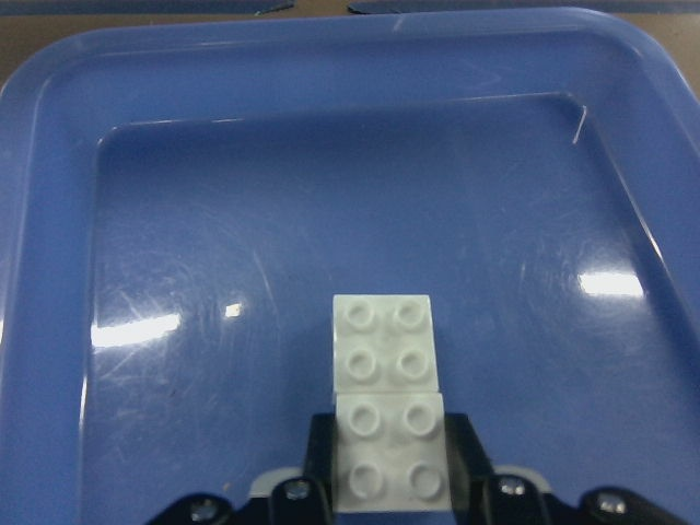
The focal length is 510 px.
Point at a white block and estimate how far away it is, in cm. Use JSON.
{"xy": [383, 333], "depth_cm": 16.2}
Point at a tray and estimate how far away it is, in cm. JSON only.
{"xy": [208, 179], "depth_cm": 20.6}
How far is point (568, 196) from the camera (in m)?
0.216
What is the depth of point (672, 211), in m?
0.203
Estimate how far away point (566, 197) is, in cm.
21.5
